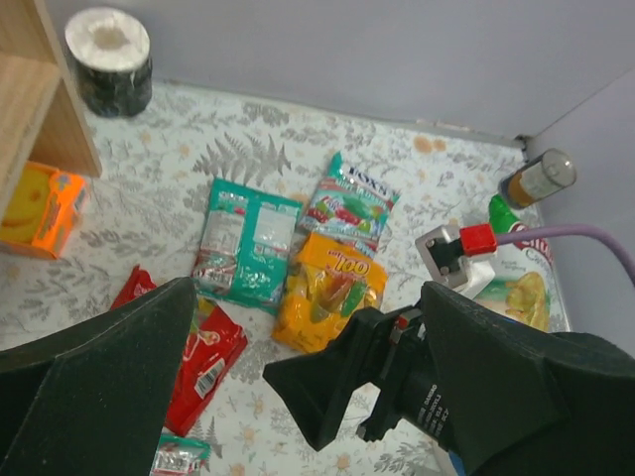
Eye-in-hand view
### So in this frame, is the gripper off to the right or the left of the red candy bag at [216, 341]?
right

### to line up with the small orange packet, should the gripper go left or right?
right

